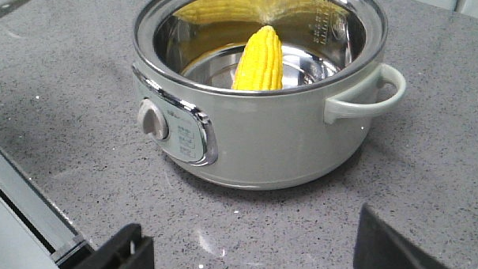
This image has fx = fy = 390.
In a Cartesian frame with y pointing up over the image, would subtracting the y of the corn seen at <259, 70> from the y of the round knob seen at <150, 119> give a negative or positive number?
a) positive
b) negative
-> b
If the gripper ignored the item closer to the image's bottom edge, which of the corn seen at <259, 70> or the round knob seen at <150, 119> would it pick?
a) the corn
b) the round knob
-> a
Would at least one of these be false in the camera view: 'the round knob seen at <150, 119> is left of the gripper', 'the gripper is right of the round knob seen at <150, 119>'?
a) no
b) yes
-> a
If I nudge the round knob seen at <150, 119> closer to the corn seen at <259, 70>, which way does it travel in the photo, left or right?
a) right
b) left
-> a
